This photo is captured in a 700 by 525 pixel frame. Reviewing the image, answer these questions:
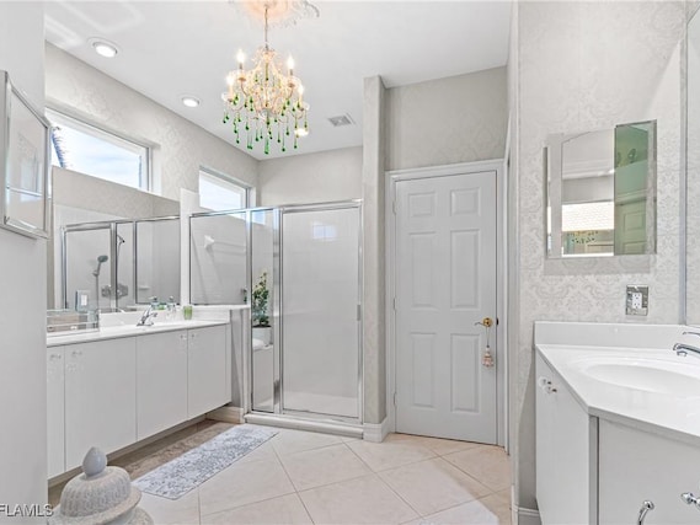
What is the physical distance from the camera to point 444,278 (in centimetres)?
294

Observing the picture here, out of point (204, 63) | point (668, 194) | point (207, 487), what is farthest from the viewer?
point (204, 63)

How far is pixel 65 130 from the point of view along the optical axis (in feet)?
8.85

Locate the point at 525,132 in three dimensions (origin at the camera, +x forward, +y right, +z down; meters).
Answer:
(1.83, 0.85, -0.63)

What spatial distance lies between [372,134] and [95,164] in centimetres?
207

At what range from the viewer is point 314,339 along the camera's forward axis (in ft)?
10.7

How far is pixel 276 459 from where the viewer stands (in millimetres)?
2606

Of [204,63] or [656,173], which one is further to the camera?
[204,63]

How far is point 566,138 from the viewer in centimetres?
176

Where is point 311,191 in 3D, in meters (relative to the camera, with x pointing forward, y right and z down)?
(4.69, -0.46, -0.87)

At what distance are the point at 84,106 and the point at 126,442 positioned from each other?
226 centimetres

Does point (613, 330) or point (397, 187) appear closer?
point (613, 330)

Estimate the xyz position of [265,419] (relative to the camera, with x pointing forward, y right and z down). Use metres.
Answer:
(3.25, -0.71, 1.33)

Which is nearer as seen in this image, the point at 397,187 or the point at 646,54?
the point at 646,54

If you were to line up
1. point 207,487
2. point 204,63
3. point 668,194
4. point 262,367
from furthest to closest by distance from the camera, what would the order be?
point 262,367
point 204,63
point 207,487
point 668,194

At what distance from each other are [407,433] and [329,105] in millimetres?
2890

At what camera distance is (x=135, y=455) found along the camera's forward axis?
267 cm

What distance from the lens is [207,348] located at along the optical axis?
123 inches

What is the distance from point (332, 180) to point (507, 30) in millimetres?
2549

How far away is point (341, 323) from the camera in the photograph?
10.5ft

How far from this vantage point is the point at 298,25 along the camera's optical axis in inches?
94.6

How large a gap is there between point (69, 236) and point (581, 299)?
314 cm

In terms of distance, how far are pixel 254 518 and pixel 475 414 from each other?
168 centimetres
